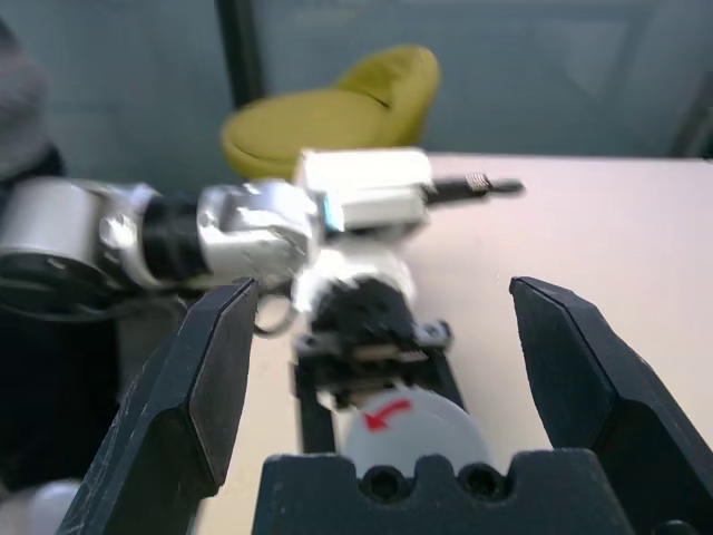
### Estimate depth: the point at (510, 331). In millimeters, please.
394 mm

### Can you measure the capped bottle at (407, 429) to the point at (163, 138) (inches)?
52.9 in

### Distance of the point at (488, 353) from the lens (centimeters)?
37.5 cm

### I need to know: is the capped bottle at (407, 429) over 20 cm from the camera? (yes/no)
no

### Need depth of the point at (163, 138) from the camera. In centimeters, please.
128.9 cm

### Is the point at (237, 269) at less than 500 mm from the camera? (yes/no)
yes

